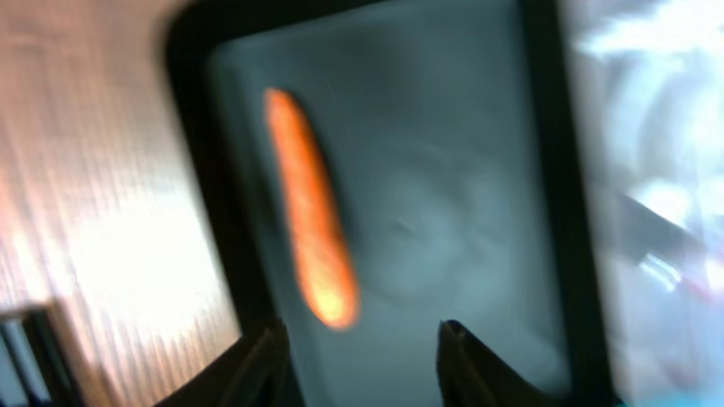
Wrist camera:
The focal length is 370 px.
Input: lateral offset of the black tray at (454, 226) from the gripper fingers? (Unit: inches) Just the number. Count right as positive.
Output: 2
Input: Distance of the black tray at (454, 226) from the lens? (Unit: inches) Just the number.
Output: 8
